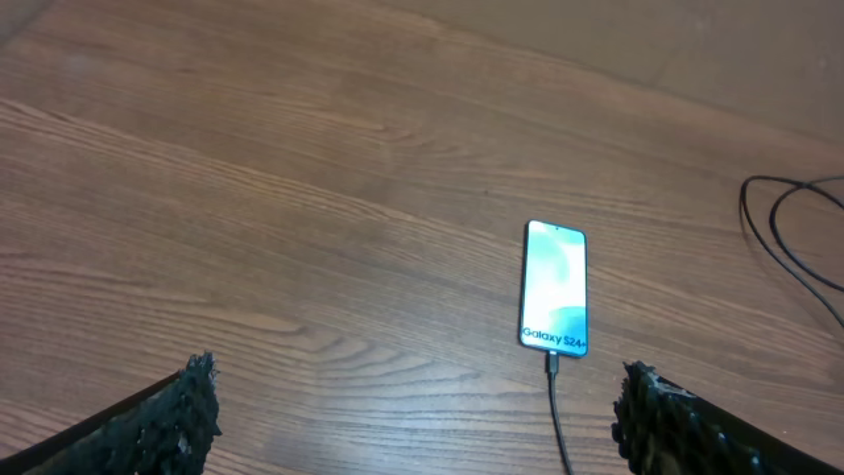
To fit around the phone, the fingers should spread seven centimetres.
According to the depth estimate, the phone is forty-seven centimetres from the camera.
